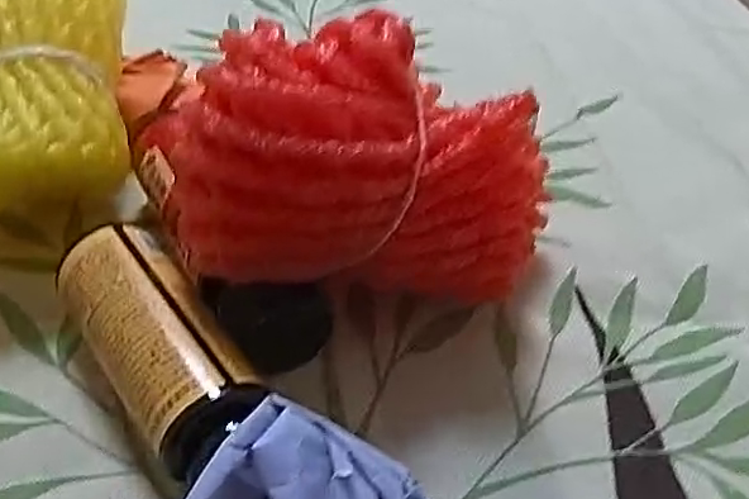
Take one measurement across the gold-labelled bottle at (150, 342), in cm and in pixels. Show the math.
Actual span ~ 2.2 cm
Opposite edges: (104, 376), (200, 306)
Apparent span = sqrt((200 - 104)**2 + (376 - 306)**2) = 119 px
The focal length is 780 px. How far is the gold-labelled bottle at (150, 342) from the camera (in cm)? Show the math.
Depth = focal length * actual span / apparent span = 780 * 2.2 / 119 = 14.4 cm
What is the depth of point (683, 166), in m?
0.202
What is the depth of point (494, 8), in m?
0.262
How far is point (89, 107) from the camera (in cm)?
16.1
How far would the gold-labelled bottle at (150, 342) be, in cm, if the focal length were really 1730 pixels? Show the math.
Depth = focal length * actual span / apparent span = 1730 * 2.2 / 119 = 32.0 cm
